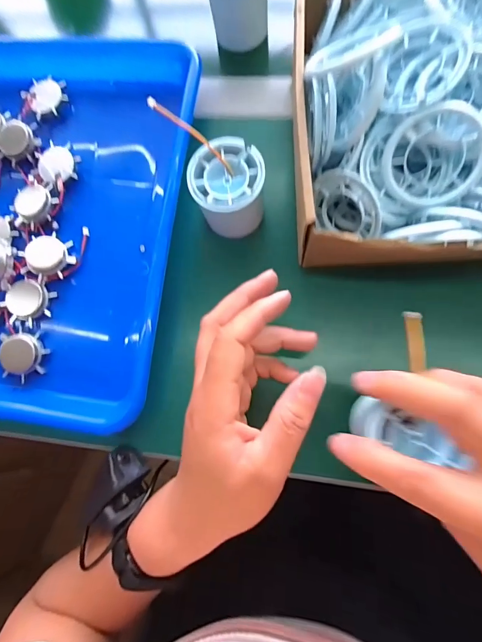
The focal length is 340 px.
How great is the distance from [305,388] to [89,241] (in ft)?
0.75

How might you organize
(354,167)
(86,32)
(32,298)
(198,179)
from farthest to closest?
(86,32) > (32,298) > (198,179) > (354,167)

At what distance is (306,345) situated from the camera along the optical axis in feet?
0.75

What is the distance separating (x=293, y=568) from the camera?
12.43 inches

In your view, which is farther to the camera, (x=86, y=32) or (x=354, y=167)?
(x=86, y=32)

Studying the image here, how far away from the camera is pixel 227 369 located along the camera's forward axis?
0.602 feet

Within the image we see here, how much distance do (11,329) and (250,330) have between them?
21.6 centimetres

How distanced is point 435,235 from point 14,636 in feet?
1.42

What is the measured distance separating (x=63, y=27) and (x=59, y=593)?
122.8 cm

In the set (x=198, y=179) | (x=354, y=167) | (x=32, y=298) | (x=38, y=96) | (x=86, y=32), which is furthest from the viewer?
(x=86, y=32)

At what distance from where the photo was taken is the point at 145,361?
246 millimetres

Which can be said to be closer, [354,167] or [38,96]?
[354,167]

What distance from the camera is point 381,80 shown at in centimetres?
19.4

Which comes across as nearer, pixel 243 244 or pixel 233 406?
pixel 233 406

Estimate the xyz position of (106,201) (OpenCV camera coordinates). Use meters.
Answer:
(-0.120, -0.107, 0.301)

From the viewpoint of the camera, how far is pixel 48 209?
0.957ft

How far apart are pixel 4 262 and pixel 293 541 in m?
0.36

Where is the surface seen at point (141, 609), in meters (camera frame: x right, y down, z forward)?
(-0.088, 0.256, 0.296)

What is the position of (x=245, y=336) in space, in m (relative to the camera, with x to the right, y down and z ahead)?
(0.003, 0.009, 0.188)

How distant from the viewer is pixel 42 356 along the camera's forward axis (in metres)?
0.28

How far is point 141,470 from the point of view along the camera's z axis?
0.824ft

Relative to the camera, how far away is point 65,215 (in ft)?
0.99

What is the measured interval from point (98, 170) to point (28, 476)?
2.315 ft
